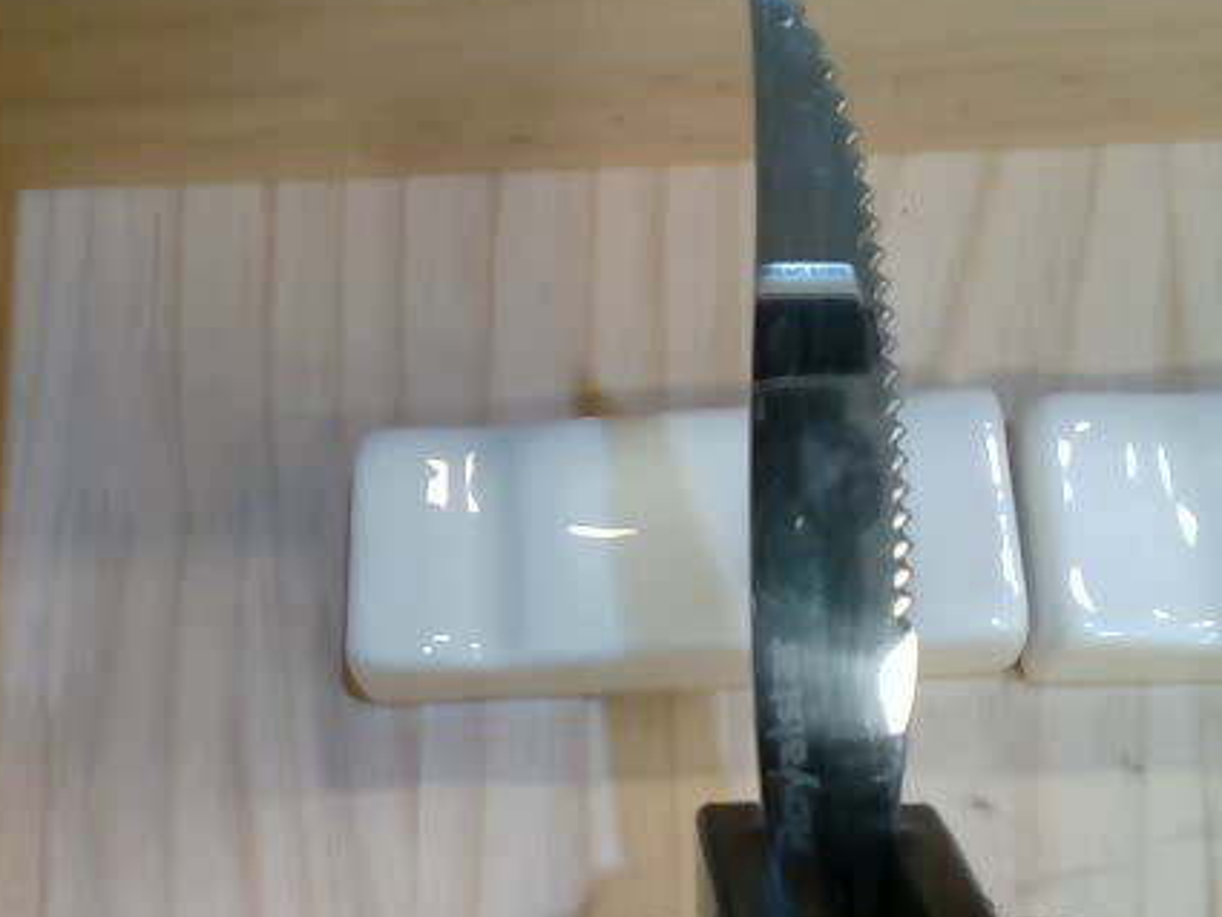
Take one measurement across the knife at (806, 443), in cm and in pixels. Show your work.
Actual span ~ 1.4 cm
Edges: (752, 446), (898, 439)
Apparent span = sqrt((898 - 752)**2 + (446 - 439)**2) = 146 px
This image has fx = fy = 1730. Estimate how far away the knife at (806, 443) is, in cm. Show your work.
Depth = focal length * actual span / apparent span = 1730 * 1.4 / 146 = 16.6 cm
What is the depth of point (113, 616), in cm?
30.5
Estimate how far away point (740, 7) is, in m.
0.259
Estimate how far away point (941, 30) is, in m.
0.268
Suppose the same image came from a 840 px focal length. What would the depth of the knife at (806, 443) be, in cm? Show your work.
Depth = focal length * actual span / apparent span = 840 * 1.4 / 146 = 8.1 cm
